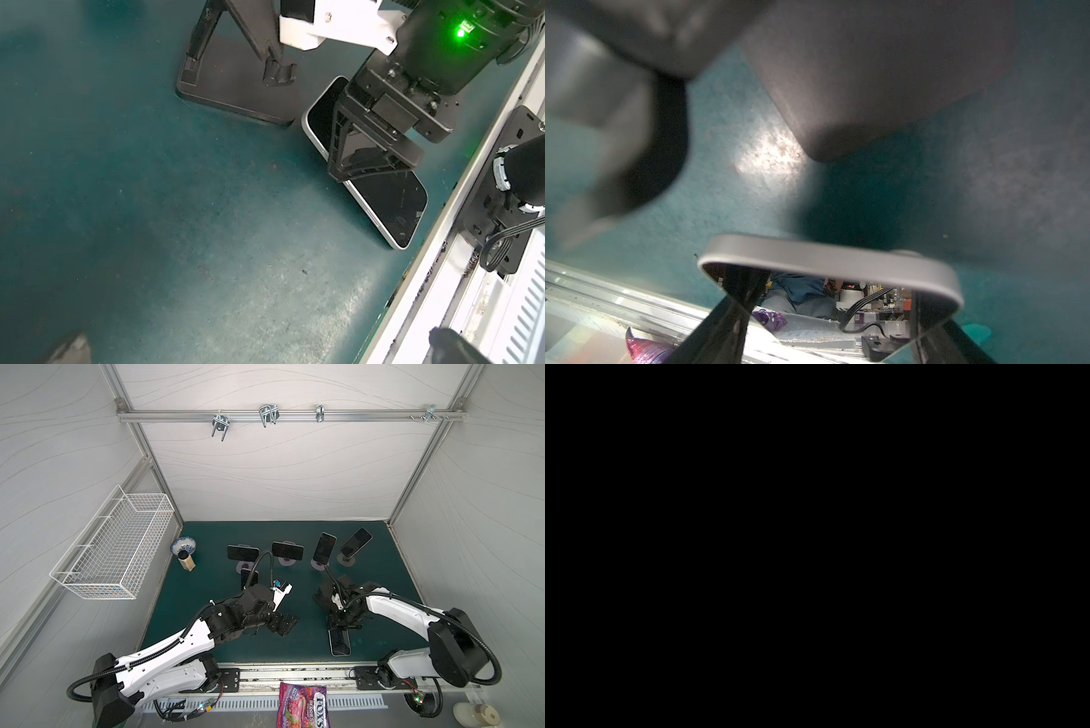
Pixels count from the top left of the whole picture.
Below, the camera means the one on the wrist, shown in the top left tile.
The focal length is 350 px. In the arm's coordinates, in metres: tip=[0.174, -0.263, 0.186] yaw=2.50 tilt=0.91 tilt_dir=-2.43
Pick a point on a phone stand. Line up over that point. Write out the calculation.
Phone stand: pixel (235, 90)
Going straight down, the gripper lands at: (187, 332)
Gap right in the picture: about 0.030 m
Gap up in the picture: about 0.191 m
Picture right, in the arm's axes = (cos(yaw), sin(yaw)) = (cos(2.50), sin(2.50)) = (-0.801, 0.598)
Picture up, in the arm's axes = (-sin(yaw), cos(yaw)) = (-0.598, -0.801)
Move = gap right * picture right + gap up * picture up = 0.030 * (-0.801, 0.598) + 0.191 * (-0.598, -0.801) = (-0.138, -0.135) m
New position = tip + move = (0.174, -0.263) + (-0.138, -0.135) = (0.036, -0.398) m
Distance to move = sqrt((-0.138)^2 + (-0.135)^2) = 0.193 m
Lined up before moving (within 0.02 m)? 0.193 >= 0.02, so no
